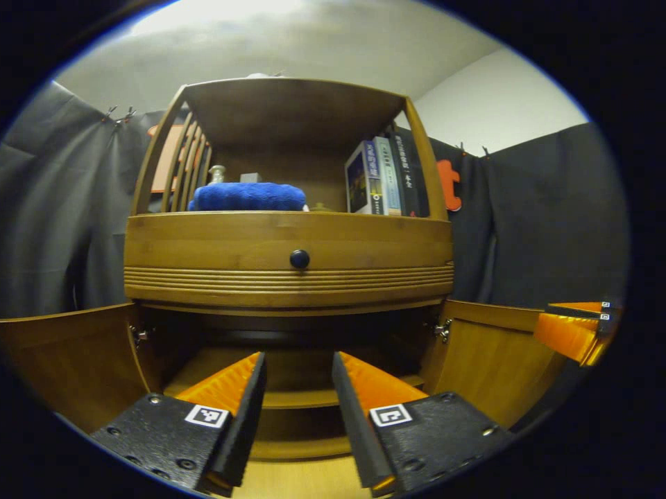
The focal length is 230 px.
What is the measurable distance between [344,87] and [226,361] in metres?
0.777

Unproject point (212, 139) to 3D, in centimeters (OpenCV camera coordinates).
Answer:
(-36.4, -40.2, 54.4)

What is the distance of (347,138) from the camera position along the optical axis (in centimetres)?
60.6

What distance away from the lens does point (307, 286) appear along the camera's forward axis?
0.273m

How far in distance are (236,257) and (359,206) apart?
0.342 meters

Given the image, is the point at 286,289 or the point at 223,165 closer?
the point at 286,289

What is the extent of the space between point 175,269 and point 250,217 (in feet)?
0.427

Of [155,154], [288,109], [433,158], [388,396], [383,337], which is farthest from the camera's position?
[383,337]

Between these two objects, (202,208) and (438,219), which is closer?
(202,208)

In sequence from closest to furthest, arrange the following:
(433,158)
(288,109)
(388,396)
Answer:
(388,396)
(433,158)
(288,109)

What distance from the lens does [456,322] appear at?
30.1 centimetres

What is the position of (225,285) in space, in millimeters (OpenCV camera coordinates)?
(-132, 52, 249)

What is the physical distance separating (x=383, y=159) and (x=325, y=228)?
0.937 ft

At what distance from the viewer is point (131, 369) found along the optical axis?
0.177 meters

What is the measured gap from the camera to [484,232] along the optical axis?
842 millimetres

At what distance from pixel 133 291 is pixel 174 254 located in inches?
3.72

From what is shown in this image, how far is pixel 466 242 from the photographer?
2.737ft

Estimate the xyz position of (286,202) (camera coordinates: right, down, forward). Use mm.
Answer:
(-64, -76, 304)

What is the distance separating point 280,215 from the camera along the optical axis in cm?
27.8

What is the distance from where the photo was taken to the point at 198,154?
0.501 meters

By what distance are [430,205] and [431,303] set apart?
7.74 inches

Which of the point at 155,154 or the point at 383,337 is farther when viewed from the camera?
the point at 383,337

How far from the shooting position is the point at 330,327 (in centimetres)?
61.5
